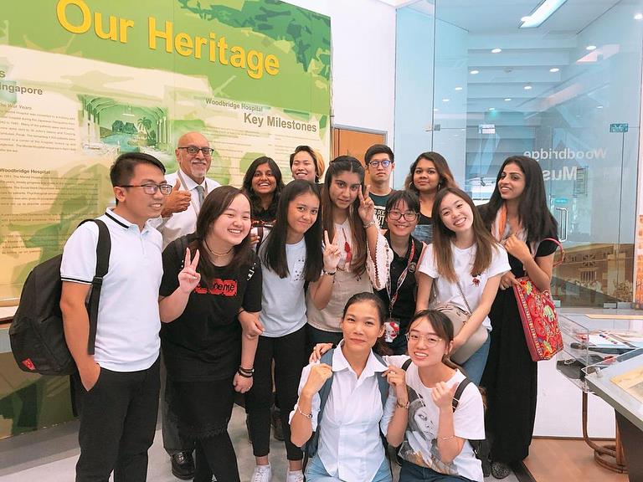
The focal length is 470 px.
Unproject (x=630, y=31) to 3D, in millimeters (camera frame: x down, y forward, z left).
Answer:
(-2649, 5875, -3908)

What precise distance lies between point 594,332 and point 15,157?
3.66 m

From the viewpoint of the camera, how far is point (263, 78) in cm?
429

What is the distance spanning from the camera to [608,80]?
6.03 metres

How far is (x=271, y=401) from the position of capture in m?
2.43

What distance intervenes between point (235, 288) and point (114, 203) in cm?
180

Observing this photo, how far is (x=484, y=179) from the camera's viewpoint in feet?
21.2

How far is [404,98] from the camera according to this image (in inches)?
247

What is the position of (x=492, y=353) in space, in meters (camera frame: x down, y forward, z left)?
(0.65, 2.67, -0.98)

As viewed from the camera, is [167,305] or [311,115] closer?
[167,305]

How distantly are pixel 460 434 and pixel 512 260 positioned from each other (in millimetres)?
1071

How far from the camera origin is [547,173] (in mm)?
6250

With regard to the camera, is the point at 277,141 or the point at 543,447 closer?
the point at 543,447

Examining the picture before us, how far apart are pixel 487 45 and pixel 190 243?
590cm

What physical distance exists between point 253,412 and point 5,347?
4.80 feet

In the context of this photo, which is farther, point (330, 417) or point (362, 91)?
point (362, 91)

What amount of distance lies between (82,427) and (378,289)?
143 cm

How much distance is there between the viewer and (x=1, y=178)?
2.87m

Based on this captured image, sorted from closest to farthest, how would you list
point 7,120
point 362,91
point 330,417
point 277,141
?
point 330,417 → point 7,120 → point 277,141 → point 362,91

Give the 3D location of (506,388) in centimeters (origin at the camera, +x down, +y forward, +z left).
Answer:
(83, 260, -104)

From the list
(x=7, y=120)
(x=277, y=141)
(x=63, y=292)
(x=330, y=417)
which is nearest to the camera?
(x=63, y=292)

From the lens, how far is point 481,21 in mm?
6371

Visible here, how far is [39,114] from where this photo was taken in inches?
118
